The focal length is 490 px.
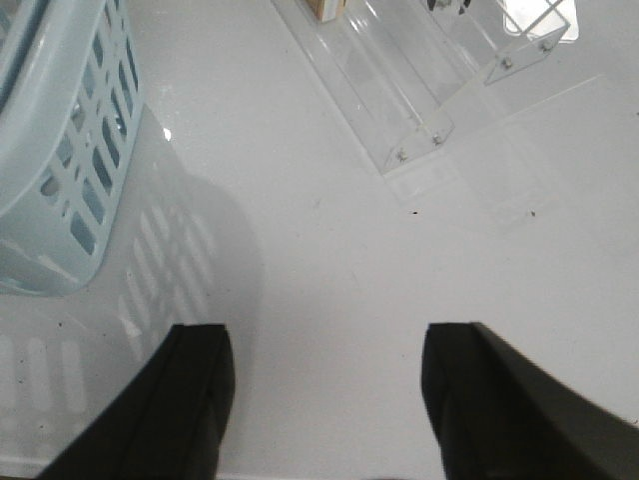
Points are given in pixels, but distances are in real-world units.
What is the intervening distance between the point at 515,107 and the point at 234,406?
0.309 m

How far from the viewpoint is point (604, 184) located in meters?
0.379

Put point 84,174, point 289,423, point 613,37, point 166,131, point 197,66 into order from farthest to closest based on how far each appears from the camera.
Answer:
point 613,37
point 197,66
point 166,131
point 289,423
point 84,174

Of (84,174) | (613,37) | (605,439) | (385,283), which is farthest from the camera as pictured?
(613,37)

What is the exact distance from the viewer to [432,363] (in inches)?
4.21

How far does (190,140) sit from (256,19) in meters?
0.125

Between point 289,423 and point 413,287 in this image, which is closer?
point 289,423

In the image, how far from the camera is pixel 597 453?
0.069m

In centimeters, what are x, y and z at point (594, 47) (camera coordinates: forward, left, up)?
(43.0, -24.1, 15.7)

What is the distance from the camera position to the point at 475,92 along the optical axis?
39.9cm

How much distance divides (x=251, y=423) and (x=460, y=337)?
0.218 meters

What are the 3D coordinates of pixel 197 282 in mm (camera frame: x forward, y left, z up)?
(320, 78, -35)

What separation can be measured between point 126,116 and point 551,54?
34.7cm

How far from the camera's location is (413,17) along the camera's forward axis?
423 mm

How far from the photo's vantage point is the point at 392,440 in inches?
11.69

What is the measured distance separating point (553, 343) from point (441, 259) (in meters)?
0.090

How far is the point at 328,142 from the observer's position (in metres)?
0.369

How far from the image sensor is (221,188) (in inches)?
13.63

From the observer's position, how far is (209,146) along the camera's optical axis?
357 millimetres

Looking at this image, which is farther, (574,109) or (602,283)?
(574,109)

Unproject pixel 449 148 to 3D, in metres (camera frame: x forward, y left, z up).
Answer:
(0.377, -0.102, 0.061)

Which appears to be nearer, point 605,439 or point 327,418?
point 605,439

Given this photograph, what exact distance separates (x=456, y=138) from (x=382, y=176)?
0.069 meters
